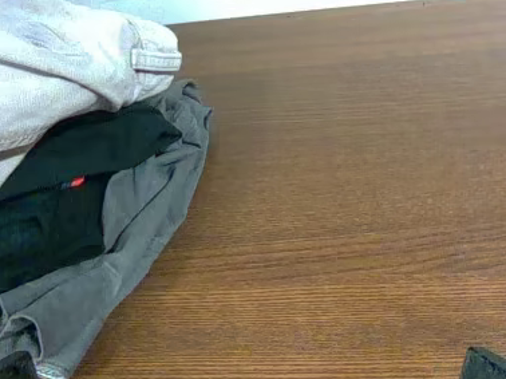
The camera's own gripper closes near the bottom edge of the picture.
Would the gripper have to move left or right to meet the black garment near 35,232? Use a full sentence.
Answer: To line up with the black garment near 35,232, the gripper must shift left.
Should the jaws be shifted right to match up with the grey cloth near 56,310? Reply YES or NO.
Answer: NO
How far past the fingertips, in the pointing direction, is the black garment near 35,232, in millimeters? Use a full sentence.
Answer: Counting only the direction the gripper points, the black garment near 35,232 is ahead of the jaw tips by 128 millimeters.
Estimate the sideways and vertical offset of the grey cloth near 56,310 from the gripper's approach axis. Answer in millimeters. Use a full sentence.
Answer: To line the gripper up with the grey cloth near 56,310 in its own frame, it should move 97 millimeters left and 62 millimeters down.
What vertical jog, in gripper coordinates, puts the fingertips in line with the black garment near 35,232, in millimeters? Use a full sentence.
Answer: For the arm to point straight at the black garment near 35,232, its up/down shift in the gripper's frame is 33 millimeters down.
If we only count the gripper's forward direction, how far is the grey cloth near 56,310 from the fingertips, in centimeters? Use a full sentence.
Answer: The remaining forward travel before the fingers are even with the grey cloth near 56,310 is 10.1 centimeters.
